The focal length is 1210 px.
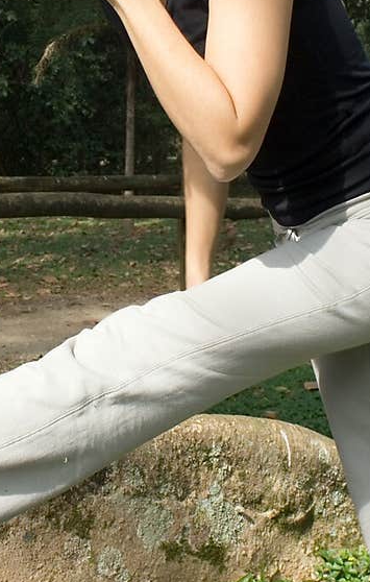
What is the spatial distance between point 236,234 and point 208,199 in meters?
10.7

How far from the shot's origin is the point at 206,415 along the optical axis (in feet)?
10.7

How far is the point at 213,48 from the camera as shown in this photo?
6.15 feet

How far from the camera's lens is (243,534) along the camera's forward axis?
320cm

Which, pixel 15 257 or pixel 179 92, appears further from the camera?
pixel 15 257

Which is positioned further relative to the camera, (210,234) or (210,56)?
(210,234)

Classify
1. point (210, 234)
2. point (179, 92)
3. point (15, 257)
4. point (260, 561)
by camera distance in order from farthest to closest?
point (15, 257)
point (260, 561)
point (210, 234)
point (179, 92)

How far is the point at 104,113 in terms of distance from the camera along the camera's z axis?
2314 centimetres

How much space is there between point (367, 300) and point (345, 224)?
14 centimetres

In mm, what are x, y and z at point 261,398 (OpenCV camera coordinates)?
(349, 497, 5694)

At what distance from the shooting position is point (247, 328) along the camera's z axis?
2032 mm

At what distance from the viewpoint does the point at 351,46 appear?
7.16ft

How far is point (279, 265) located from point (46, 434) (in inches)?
19.3

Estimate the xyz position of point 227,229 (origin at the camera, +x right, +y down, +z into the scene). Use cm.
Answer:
(41, -59, 1182)

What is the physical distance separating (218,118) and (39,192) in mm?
6804

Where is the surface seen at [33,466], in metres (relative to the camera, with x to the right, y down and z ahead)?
(-0.25, 0.29, 2.00)

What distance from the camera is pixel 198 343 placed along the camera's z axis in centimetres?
202

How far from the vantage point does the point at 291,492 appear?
328 centimetres

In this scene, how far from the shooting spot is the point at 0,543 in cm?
282

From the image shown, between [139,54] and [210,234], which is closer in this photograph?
[139,54]

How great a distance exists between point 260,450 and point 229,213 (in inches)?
208

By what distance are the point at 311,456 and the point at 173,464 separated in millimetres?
436

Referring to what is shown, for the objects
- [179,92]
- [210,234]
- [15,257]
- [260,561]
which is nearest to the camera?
[179,92]
